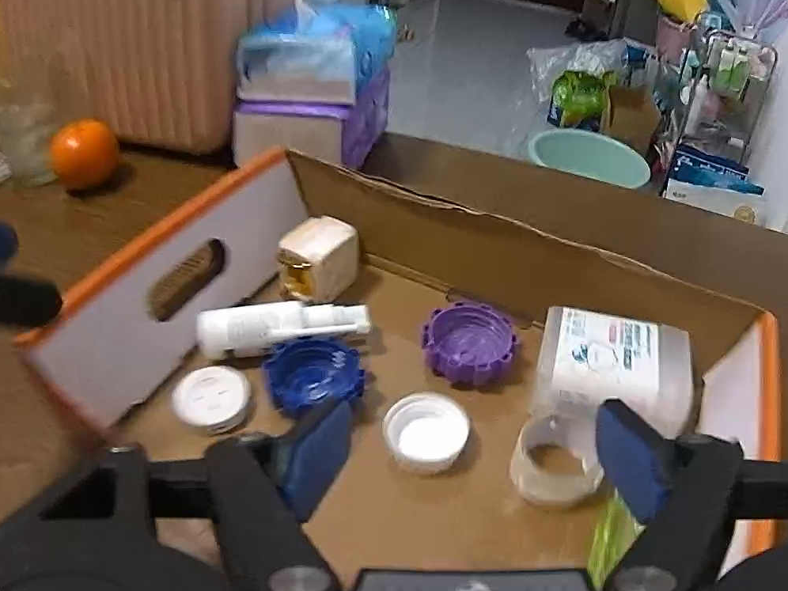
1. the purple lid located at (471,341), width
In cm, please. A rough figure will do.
Around 5cm, I'd say.
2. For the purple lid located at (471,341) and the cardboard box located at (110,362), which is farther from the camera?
The purple lid.
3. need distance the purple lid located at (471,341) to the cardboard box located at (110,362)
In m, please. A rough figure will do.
About 0.20m.
